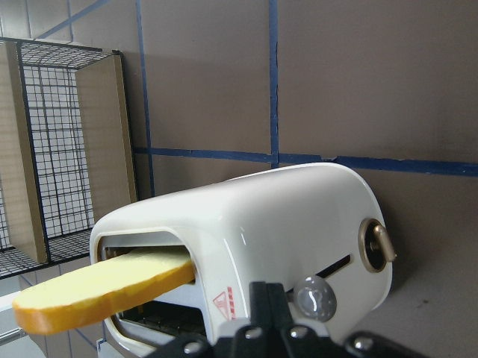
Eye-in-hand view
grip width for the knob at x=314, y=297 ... 0.023 m
